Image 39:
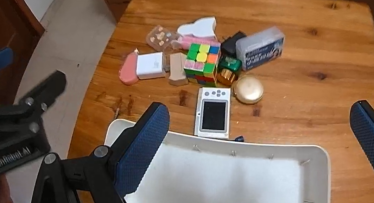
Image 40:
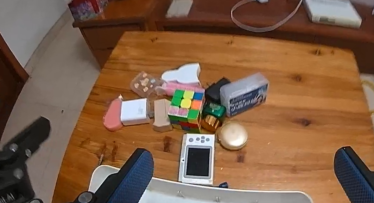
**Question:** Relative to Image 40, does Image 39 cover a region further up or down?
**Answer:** down

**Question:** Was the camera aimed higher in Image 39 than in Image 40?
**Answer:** no

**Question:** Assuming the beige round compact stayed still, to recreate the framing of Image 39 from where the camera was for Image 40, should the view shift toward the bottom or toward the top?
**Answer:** toward the bottom

